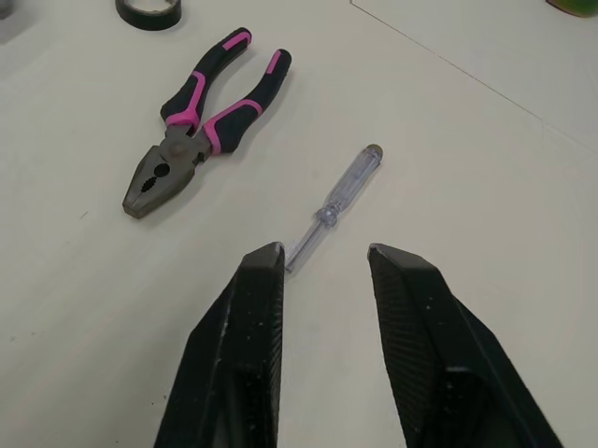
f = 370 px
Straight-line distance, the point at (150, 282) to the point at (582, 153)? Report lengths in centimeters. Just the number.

36.7

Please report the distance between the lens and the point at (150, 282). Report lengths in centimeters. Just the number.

17.9

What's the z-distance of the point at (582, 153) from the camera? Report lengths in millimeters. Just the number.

321

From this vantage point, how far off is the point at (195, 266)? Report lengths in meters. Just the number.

0.188

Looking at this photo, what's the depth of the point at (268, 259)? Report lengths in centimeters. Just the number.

8.5

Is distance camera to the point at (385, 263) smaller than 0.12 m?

yep

